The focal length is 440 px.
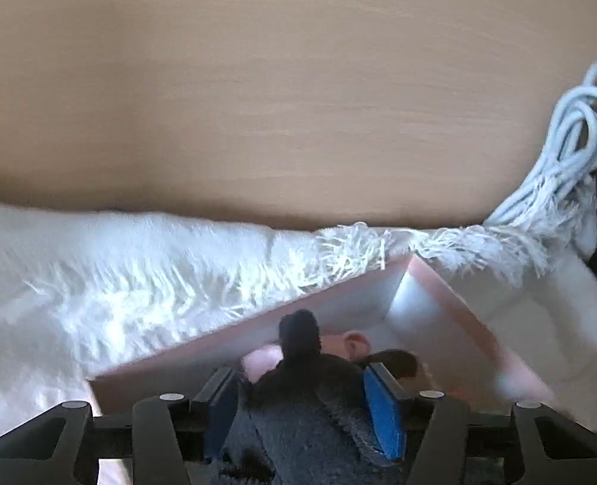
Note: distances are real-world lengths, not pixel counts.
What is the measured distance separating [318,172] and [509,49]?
0.143 meters

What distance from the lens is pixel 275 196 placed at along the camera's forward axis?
0.848 feet

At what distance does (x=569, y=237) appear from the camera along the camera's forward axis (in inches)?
11.73

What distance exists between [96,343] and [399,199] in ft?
0.672

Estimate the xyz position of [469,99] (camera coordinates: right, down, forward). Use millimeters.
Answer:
(105, -89, 251)

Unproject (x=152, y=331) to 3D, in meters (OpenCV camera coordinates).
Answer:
(-0.076, 0.046, 0.220)

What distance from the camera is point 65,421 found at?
0.080 m

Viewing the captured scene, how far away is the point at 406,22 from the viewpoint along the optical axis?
0.677 feet

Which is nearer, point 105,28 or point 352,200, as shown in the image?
point 105,28

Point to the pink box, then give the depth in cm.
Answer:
(462, 317), 23.4 cm

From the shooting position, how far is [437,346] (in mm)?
255

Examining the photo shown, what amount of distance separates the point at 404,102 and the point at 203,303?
158mm

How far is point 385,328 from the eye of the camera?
0.954 feet

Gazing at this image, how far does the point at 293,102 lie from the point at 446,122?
0.100 metres

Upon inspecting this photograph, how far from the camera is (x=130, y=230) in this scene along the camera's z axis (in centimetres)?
21.4

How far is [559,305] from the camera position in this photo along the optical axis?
0.944ft

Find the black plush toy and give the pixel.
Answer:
[295, 406]

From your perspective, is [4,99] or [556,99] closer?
[4,99]

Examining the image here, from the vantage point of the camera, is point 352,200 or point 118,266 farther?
point 352,200
